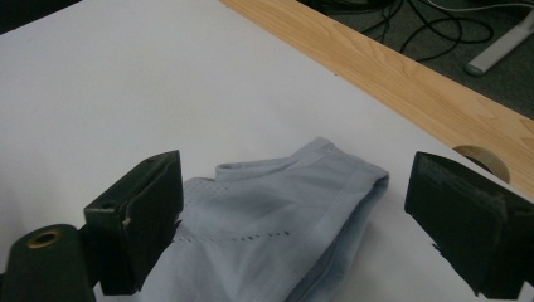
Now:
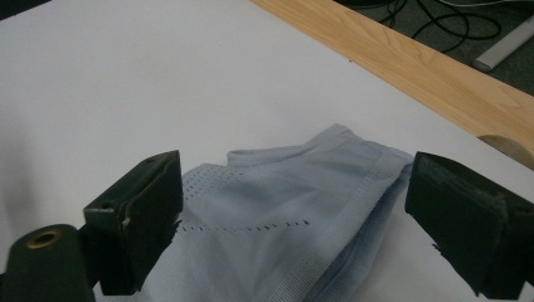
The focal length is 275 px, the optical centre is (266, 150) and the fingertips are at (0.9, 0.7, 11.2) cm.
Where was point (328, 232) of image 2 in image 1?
[306, 242]
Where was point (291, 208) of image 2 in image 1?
[273, 219]
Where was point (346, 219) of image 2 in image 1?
[323, 230]
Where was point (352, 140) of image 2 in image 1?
[330, 155]
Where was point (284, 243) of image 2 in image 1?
[265, 253]
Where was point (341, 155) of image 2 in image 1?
[320, 170]
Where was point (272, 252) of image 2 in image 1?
[254, 261]
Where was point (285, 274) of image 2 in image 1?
[265, 282]
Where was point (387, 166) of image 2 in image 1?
[360, 181]
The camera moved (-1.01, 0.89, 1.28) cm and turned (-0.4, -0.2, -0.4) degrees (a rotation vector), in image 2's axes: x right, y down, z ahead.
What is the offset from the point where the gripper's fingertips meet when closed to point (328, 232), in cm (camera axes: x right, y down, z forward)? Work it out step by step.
Match in image 1: (306, 242)
Lens distortion: small
With the camera's turn undone = (306, 242) rotated by (0.4, 0.2, 0.4) degrees = (306, 240)
Shift in x = 306 - 328 = -22 px
Pixels from centre = 306 - 266 = 40 px
Depth = (focal length * move right - pixels from centre * move ahead) / shift = (275 * (-1.01) - 40 * 1.28) / (-22) = (-277.75 - 51.2) / (-22) = -328.95 / (-22) = 15.0 cm
Right of the camera = (x - centre x) * depth / focal length = (328 - 266) * 15.0 / 275 = 3.4 cm
Down from the camera = (y - centre y) * depth / focal length = (232 - 150) * 15.0 / 275 = 4.5 cm
From the fingertips = (right, down, depth) - fingertips = (3.4, 4.5, 15.0) - (0.9, 0.7, 11.2) = (2.5, 3.8, 3.8) cm
Between the fingers? no
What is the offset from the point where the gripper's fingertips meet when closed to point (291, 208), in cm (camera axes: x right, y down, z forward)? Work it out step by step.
Match in image 1: (273, 219)
Lens distortion: small
With the camera's turn undone = (273, 219) rotated by (0.4, 0.2, 0.4) degrees = (273, 217)
Shift in x = 273 - 291 = -18 px
Pixels from centre = 273 - 266 = 7 px
Depth = (focal length * move right - pixels from centre * move ahead) / shift = (275 * (-1.01) - 7 * 1.28) / (-18) = (-277.75 - 8.96) / (-18) = -286.71 / (-18) = 15.9 cm
Right of the camera = (x - centre x) * depth / focal length = (291 - 266) * 15.9 / 275 = 1.4 cm
Down from the camera = (y - centre y) * depth / focal length = (208 - 150) * 15.9 / 275 = 3.4 cm
From the fingertips = (right, down, depth) - fingertips = (1.4, 3.4, 15.9) - (0.9, 0.7, 11.2) = (0.5, 2.7, 4.7) cm
Between the fingers? no
